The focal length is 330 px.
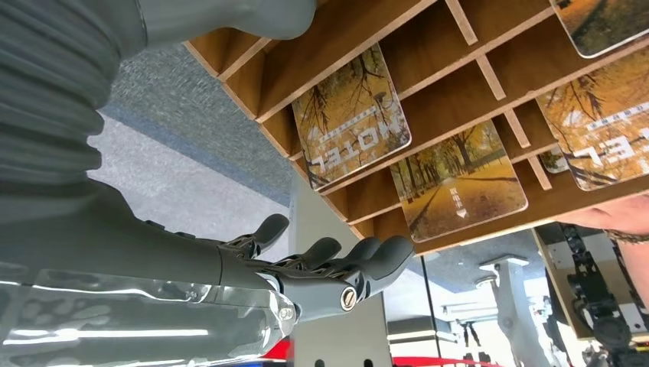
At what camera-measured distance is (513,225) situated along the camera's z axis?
154 millimetres

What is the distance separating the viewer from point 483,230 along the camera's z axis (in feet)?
0.504

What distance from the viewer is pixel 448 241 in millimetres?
154
